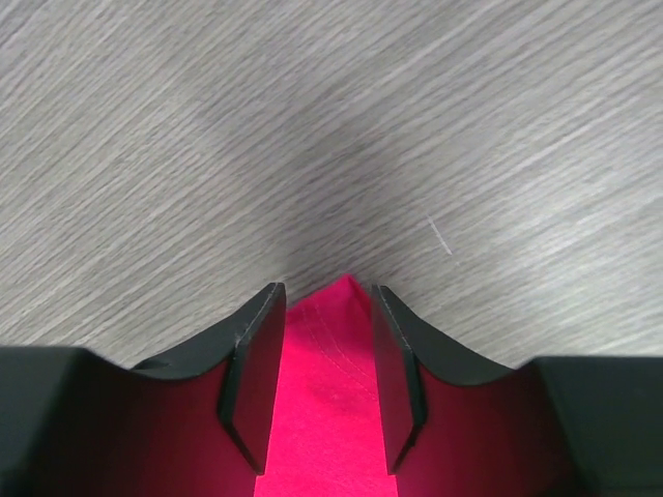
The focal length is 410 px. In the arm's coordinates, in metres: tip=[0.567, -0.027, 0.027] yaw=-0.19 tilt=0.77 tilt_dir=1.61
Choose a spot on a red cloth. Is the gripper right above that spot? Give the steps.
Red cloth: at (325, 442)
Where the gripper would land: (329, 292)
Gap right in the picture ≈ -0.002 m
Gap up in the picture ≈ -0.065 m
Picture right, in the arm's axes = (cos(yaw), sin(yaw)) = (cos(-0.19), sin(-0.19)) = (0.982, -0.189)
Picture up, in the arm's axes = (-sin(yaw), cos(yaw)) = (0.189, 0.982)
Move = gap right × picture right + gap up × picture up = -0.002 × (0.982, -0.189) + (-0.065) × (0.189, 0.982) = (-0.014, -0.063) m
New position = tip + move = (0.567, -0.027) + (-0.014, -0.063) = (0.553, -0.090) m
Length of the move = √((-0.014)² + (-0.063)²) = 0.065 m
Lined up (within 0.02 m)? 0.065 ≥ 0.02, so no
